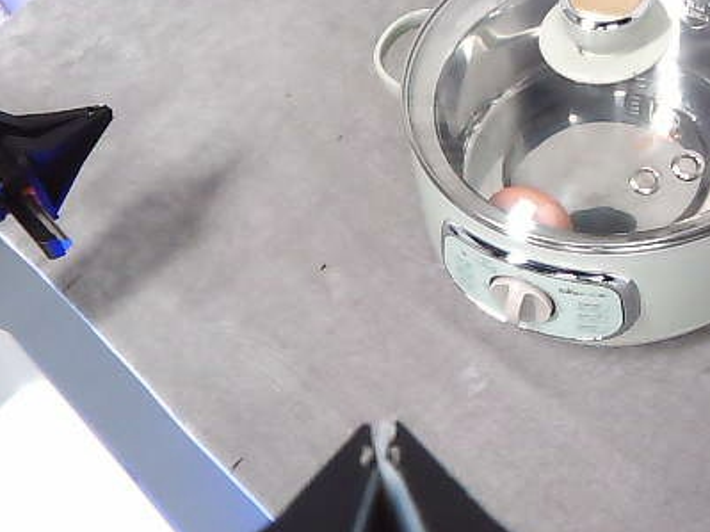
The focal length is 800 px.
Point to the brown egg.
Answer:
[527,205]

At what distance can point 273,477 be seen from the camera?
53.2 centimetres

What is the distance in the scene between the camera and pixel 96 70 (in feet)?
2.54

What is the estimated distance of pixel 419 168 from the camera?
0.47 meters

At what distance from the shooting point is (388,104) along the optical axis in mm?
672

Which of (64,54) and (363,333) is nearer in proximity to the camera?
(363,333)

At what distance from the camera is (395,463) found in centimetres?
11.2

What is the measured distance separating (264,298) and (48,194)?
0.539 ft

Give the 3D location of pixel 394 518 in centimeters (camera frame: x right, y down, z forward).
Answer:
(0.5, 3.4, 10.7)

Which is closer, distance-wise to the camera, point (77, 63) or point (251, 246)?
point (251, 246)

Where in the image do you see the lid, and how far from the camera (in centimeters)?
(707, 63), 51.2 centimeters

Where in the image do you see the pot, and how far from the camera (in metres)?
(689, 301), 0.445 metres

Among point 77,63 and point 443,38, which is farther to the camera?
point 77,63

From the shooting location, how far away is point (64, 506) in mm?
556

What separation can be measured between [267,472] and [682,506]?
0.855 ft

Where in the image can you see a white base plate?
(15, 525)

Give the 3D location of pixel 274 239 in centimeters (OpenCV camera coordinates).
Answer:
(-6.3, -2.1, 63.1)

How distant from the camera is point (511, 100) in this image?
57.3 centimetres

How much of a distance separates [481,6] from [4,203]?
33.2 cm

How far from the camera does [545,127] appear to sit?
0.58 meters

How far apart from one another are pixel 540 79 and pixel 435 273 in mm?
156
